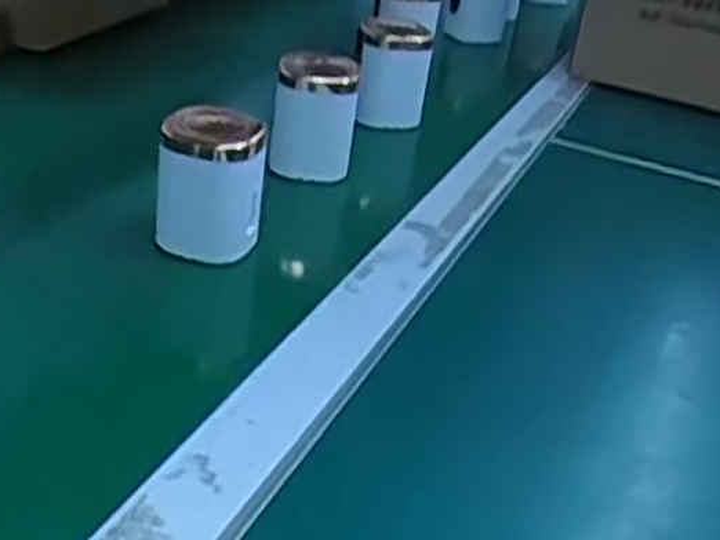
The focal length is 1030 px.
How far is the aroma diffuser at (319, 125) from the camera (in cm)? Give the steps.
Edge pixels: (320, 52), (305, 181)
Physical span ≈ 9.0 cm
Span in pixels = √((320 - 305)² + (181 - 52)²) = 130 px
Distance = focal length · physical span / span in pixels = 1030 · 9.0 / 130 = 71.3 cm
